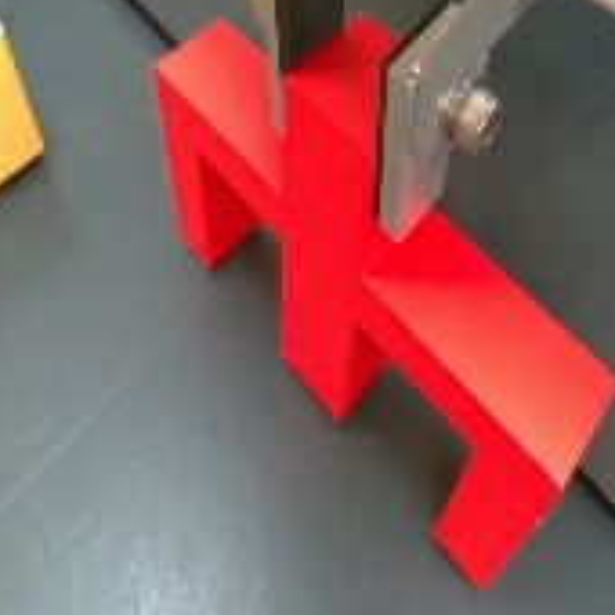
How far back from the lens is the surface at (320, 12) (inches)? About 5.5 inches.
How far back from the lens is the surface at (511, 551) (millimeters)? The camera is 161 millimeters from the surface at (511, 551).
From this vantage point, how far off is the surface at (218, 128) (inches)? The surface at (218, 128) sits about 7.0 inches away.
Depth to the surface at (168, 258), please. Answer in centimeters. Its depth is about 24.1 centimeters.
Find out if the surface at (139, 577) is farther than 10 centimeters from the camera Yep
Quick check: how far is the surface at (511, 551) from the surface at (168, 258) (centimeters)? approx 15.7 centimeters
